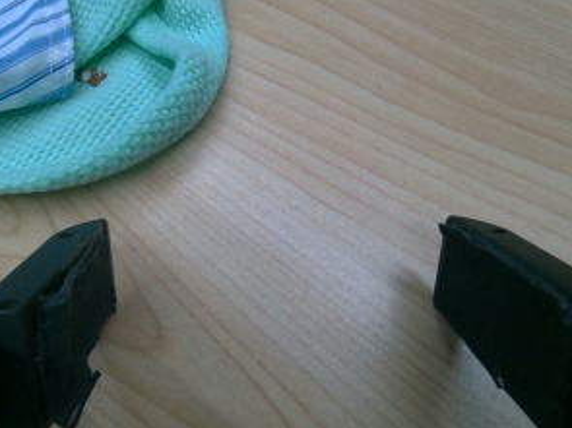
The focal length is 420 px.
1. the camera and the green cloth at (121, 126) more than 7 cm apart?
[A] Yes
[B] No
[A] Yes
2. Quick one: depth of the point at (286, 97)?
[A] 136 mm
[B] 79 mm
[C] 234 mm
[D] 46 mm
[A] 136 mm
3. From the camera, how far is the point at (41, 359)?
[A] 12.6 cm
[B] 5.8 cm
[B] 5.8 cm
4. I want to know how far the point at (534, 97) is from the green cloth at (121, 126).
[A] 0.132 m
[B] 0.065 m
[A] 0.132 m
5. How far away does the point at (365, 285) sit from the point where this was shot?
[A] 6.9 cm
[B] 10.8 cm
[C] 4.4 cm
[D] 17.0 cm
[B] 10.8 cm
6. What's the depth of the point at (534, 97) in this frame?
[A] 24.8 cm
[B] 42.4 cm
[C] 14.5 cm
[C] 14.5 cm
